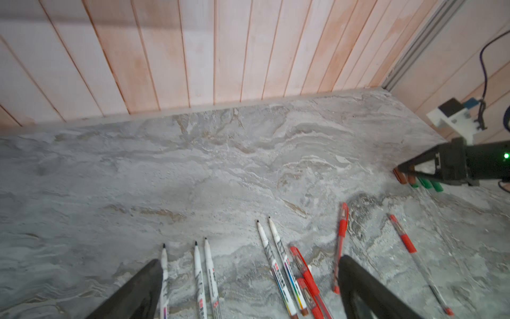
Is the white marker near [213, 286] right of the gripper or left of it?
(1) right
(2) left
(2) left
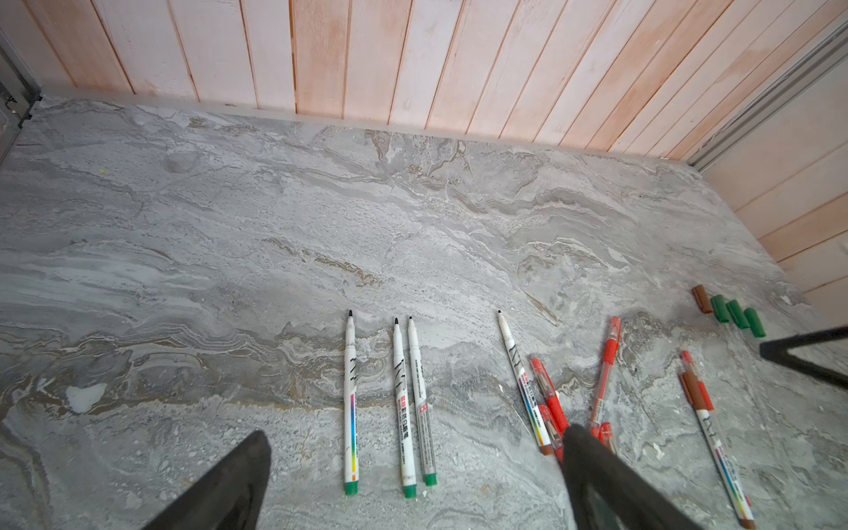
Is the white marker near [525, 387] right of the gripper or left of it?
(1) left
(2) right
(2) right
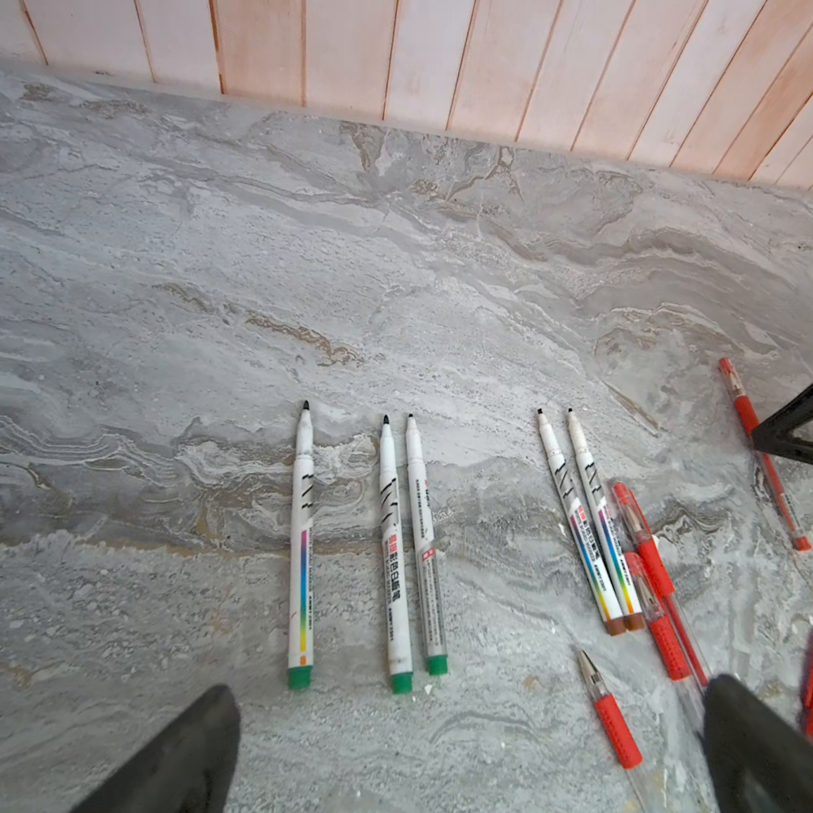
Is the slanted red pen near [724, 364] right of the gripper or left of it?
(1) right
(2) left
(1) right
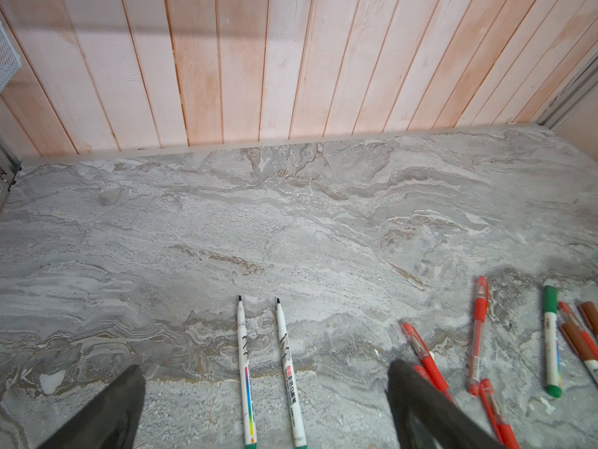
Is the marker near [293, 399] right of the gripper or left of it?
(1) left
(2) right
(2) right
